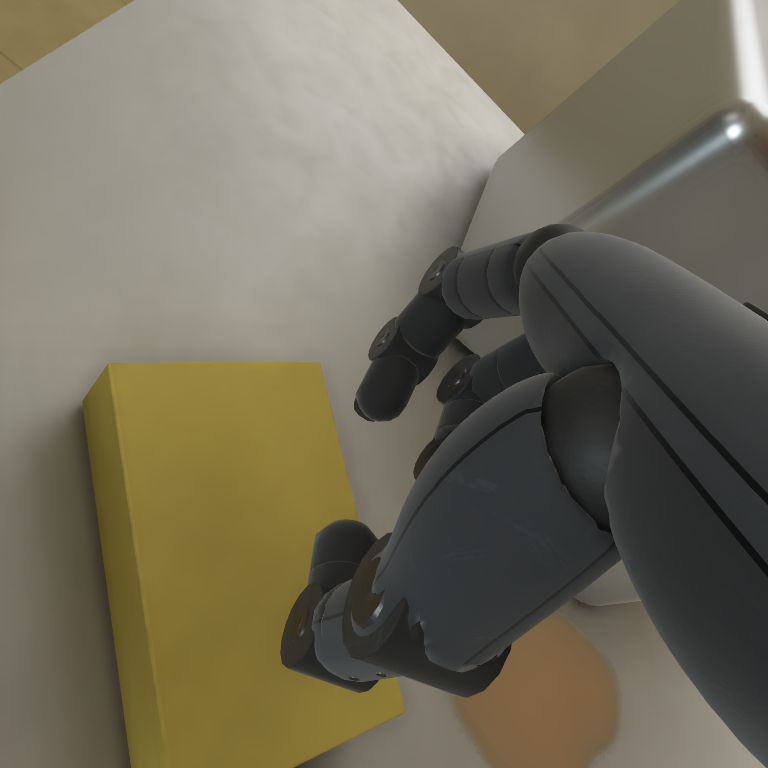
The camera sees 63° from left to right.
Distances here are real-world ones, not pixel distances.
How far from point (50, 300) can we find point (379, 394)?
134 mm

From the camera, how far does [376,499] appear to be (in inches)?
11.03

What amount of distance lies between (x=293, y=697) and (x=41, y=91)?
25.2 cm

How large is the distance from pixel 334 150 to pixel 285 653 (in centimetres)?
29.0

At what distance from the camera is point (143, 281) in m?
0.251

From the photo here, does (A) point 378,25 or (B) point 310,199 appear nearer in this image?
(B) point 310,199

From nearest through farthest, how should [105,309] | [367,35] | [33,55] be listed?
[105,309], [367,35], [33,55]

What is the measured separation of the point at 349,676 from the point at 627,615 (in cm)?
28.5

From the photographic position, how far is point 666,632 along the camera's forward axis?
0.069 metres

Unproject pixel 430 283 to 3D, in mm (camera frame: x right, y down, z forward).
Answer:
(13, -28, 175)

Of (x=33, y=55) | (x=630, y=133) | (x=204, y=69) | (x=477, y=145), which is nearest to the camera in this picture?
(x=630, y=133)

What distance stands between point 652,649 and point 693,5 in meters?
0.349

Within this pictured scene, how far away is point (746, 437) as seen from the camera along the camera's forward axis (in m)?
0.064

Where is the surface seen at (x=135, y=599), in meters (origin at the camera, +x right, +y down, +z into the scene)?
(-0.072, 0.062, 0.179)

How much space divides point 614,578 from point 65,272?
0.279 metres

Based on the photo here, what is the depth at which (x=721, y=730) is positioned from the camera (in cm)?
37.0

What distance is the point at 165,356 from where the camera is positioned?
0.244 metres

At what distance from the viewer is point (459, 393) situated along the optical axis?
6.77 inches

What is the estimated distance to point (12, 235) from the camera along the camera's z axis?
22.6 centimetres

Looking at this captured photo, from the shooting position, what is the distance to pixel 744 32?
264 millimetres

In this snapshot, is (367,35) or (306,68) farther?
(367,35)

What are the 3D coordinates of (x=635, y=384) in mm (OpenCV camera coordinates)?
(32, 0, 79)

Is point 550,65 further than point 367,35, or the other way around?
point 550,65
